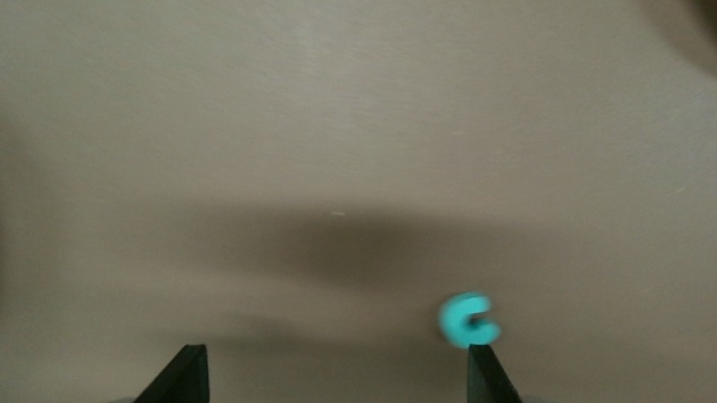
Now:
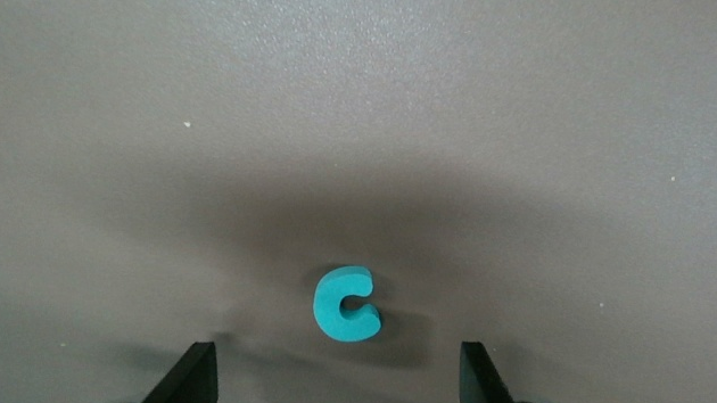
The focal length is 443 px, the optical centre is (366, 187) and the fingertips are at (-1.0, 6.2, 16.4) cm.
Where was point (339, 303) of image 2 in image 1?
[464, 319]
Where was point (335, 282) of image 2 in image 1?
[460, 305]
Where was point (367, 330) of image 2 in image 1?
[484, 339]
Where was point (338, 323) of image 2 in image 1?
[462, 333]
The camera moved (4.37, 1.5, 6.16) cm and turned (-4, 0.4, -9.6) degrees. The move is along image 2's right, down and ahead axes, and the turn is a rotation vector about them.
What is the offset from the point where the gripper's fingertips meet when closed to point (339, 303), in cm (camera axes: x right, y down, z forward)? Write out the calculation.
Same point in image 1: (464, 319)
Lens distortion: small
With the camera's turn undone = (464, 319) rotated by (4, -0.4, 9.6) degrees = (439, 300)
Parallax in x = 439 - 339 = 100 px
Pixels from centre = 439 - 366 = 73 px
Depth = (focal length * move right - pixels from centre * move ahead) / parallax = (443 * 4.37 - 73 * 6.16) / 100 = (1935.91 - 449.68) / 100 = 1486.23 / 100 = 14.9 cm
Right of the camera = (x - centre x) * depth / focal length = (339 - 366) * 14.9 / 443 = -0.9 cm
Down from the camera = (y - centre y) * depth / focal length = (303 - 187) * 14.9 / 443 = 3.9 cm
Offset = (right, down, depth) - fingertips = (-0.9, 3.9, 14.9) - (-1.0, 6.2, 16.4) = (0.1, -2.3, -1.5) cm
Between the fingers? no
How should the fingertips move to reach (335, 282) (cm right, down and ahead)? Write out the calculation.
Same point in image 1: (460, 305)
Lens distortion: small
With the camera's turn undone = (460, 305) rotated by (4, -0.4, 9.6) degrees = (437, 286)
Parallax in x = 437 - 335 = 102 px
Pixels from centre = 437 - 366 = 71 px
Depth = (focal length * move right - pixels from centre * move ahead) / parallax = (443 * 4.37 - 71 * 6.16) / 102 = (1935.91 - 437.36) / 102 = 1498.55 / 102 = 14.7 cm
Right of the camera = (x - centre x) * depth / focal length = (335 - 366) * 14.7 / 443 = -1.0 cm
Down from the camera = (y - centre y) * depth / focal length = (282 - 187) * 14.7 / 443 = 3.2 cm
Offset = (right, down, depth) - fingertips = (-1.0, 3.2, 14.7) - (-1.0, 6.2, 16.4) = (0.0, -3.0, -1.7) cm
Between the fingers? no
